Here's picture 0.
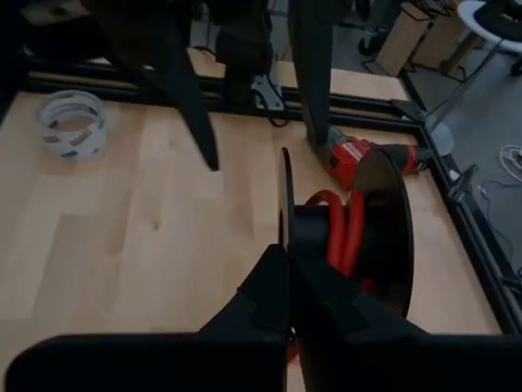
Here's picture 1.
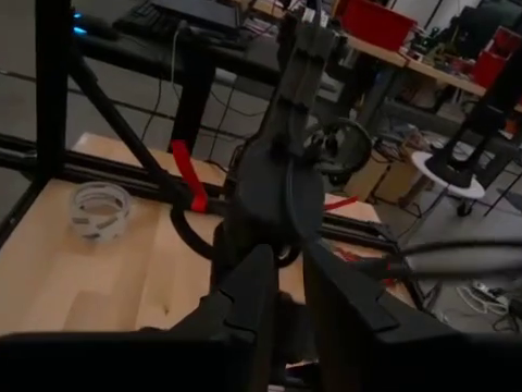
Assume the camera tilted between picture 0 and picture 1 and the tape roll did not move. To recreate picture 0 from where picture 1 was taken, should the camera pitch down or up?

Down

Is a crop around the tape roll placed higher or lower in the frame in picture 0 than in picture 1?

Higher

